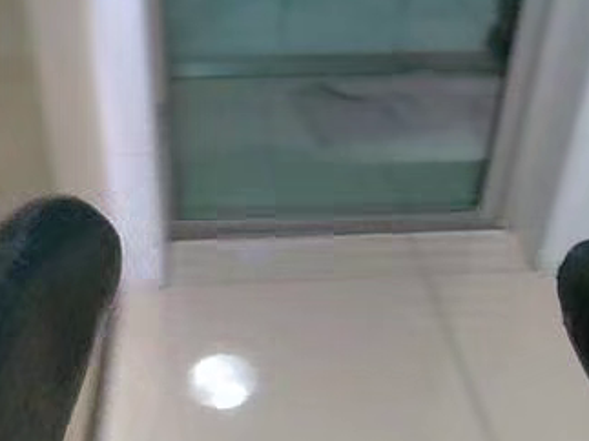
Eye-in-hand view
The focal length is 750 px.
How far from the camera would you say the spot at (537, 97) is? Roughly is fine.
119 centimetres
Which one's nearer, the spot at (206, 392) or the spot at (44, 206)?
the spot at (44, 206)
Not the pixel distance, the real one: how far is the spot at (134, 194) from the spot at (44, 206)? Roughly is fine.
99 centimetres
